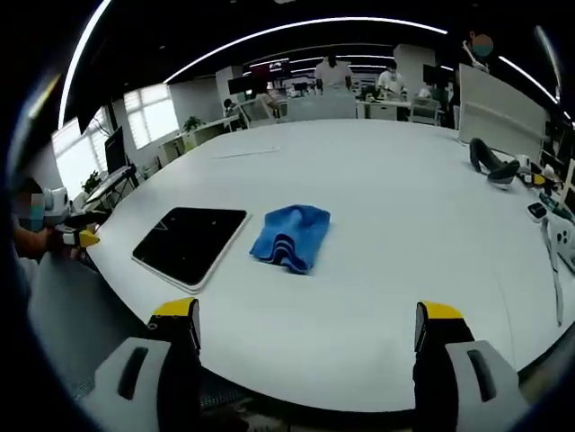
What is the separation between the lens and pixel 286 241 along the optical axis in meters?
0.20

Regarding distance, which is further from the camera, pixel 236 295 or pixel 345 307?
pixel 236 295

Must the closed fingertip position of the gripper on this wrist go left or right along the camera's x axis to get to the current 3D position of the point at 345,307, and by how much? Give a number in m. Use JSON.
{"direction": "right", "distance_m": 0.036}

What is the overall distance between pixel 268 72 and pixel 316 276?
313.3 cm

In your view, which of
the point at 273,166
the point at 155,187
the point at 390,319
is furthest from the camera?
the point at 155,187

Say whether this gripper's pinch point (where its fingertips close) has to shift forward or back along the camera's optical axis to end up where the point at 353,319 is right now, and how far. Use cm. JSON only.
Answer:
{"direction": "forward", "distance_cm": 2.8}

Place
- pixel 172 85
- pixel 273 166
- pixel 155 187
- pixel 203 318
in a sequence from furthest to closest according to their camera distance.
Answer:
pixel 172 85
pixel 155 187
pixel 273 166
pixel 203 318

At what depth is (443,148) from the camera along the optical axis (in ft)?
1.63

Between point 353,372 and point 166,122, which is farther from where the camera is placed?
point 166,122

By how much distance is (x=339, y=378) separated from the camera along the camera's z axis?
0.369 ft

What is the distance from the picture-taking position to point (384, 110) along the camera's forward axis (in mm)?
2155

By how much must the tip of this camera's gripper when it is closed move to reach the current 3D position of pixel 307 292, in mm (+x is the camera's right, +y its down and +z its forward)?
(-1, 22, 59)

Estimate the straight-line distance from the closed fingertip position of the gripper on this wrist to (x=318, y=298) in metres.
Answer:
0.06

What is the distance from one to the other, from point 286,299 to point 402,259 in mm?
141

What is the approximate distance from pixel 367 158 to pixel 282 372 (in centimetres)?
48.2

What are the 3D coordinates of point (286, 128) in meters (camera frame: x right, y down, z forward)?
(-0.063, -0.505, 0.967)

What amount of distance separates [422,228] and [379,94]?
324.1 centimetres

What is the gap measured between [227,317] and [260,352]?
5.4cm

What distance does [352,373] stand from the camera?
113 mm

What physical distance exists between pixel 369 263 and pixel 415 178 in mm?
265

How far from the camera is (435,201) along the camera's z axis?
0.904 ft

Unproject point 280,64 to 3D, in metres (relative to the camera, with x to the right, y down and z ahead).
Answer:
(-0.263, -2.416, 2.218)

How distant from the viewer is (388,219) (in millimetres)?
257

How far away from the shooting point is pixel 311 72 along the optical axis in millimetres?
4124

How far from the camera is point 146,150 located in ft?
11.72

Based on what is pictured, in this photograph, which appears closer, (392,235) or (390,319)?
(390,319)

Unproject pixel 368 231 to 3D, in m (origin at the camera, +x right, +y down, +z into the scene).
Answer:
(0.097, 0.017, 0.244)
